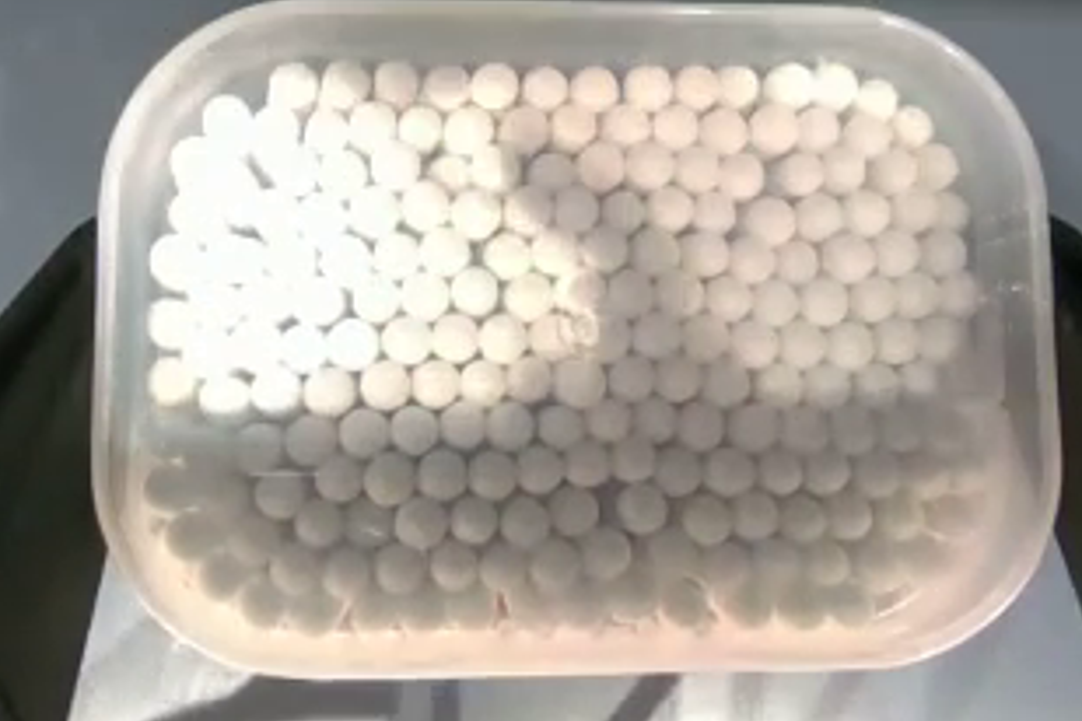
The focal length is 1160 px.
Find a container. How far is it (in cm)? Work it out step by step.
Location: (950, 442)
Edges: (96, 339), (1048, 339)
Span in the image = 1048 - 96 = 952 px
Real span ≈ 8.8 cm
Distance = focal length × real span / span in the image = 1160 × 8.8 / 952 = 10.7 cm
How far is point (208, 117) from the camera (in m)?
0.105
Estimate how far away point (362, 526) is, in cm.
10.4
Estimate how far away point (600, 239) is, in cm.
10.8
